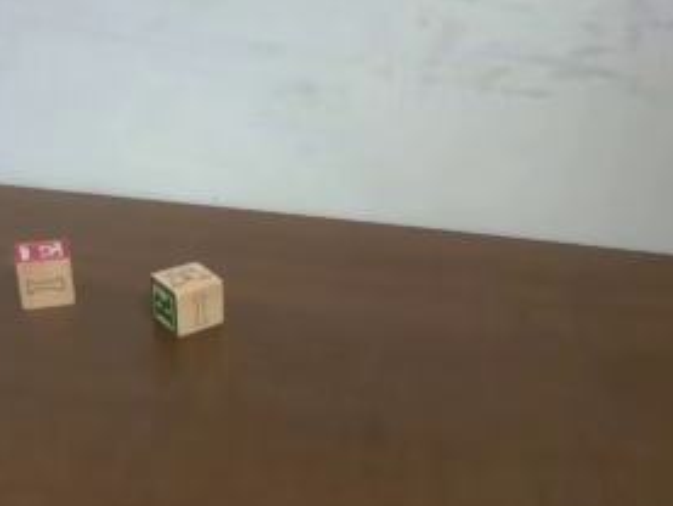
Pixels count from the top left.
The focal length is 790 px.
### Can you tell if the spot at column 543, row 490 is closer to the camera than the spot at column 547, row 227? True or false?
true

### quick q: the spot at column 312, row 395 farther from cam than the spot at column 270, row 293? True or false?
false

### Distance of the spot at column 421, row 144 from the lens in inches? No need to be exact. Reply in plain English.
Measured from the camera, the spot at column 421, row 144 is 23 in away.

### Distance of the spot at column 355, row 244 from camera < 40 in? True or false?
true

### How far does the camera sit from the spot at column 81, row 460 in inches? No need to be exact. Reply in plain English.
The estimated depth of the spot at column 81, row 460 from the camera is 14 in.

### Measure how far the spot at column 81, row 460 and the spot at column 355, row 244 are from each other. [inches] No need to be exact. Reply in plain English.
Taking depth into account, the spot at column 81, row 460 and the spot at column 355, row 244 are 11 in apart.

